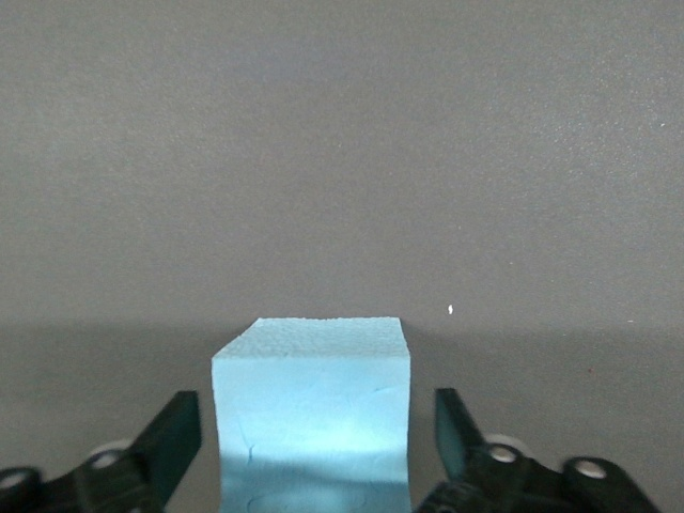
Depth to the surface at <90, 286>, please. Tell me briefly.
Approximately 18 cm.
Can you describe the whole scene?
A pale blue block with a rough-looking top stands on a plain grey surface at the bottom of the view. Two black gripper fingers with shiny round fasteners reach in on either side of it. The rest of the surface is empty apart from a few tiny specks, and the lower part of it is in shadow.
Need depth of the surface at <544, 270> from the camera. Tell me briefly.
Close to 17 cm.
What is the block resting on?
The block is resting on a plain grey surface.
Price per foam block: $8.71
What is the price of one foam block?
$8.71
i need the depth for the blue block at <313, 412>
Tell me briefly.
13 cm, roughly.
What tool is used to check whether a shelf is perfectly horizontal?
A spirit level
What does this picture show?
A light blue block sits on a grey surface between the two black fingers of a gripper.
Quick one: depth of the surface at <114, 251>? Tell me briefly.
The depth is 18 cm.
